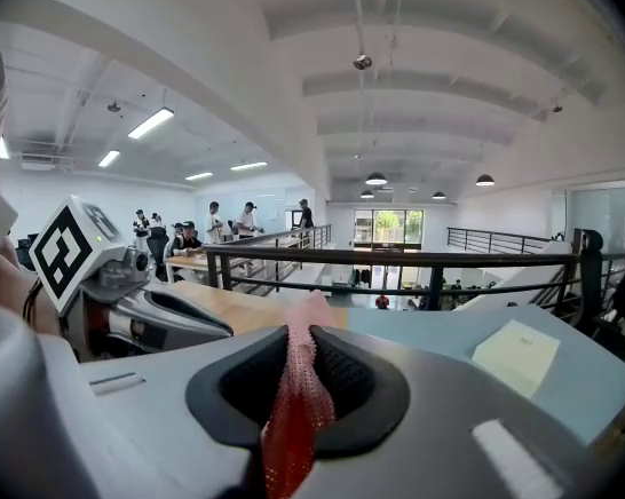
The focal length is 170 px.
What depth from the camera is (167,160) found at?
4.863 metres

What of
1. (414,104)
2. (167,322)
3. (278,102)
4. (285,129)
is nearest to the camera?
(167,322)

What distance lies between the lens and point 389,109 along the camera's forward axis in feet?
10.490

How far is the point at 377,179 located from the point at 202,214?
21.308 feet

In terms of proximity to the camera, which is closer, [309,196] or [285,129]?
[285,129]

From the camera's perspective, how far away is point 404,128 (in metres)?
3.703

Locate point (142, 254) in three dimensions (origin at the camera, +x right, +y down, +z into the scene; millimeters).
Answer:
(-172, 8, 131)

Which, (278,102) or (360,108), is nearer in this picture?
(278,102)

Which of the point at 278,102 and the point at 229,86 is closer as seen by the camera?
the point at 229,86

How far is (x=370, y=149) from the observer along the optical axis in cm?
519.4

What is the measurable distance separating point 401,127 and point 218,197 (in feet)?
21.624

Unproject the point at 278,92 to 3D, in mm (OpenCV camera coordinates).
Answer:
(-440, -2194, 1850)

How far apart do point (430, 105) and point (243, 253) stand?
4868 mm

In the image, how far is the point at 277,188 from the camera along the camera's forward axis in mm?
5740

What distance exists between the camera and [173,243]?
7.092 feet

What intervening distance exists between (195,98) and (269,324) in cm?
168.8

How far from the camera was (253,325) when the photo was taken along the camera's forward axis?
2.340ft

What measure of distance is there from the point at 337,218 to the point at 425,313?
6.695 m

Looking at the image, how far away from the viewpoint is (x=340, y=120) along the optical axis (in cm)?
383.6

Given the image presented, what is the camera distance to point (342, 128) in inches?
158.67

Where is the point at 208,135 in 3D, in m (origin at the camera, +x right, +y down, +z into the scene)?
(-2.980, -3.296, 3.921)

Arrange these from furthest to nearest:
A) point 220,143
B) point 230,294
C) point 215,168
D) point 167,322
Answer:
point 215,168
point 220,143
point 230,294
point 167,322

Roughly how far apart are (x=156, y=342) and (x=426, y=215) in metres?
8.200
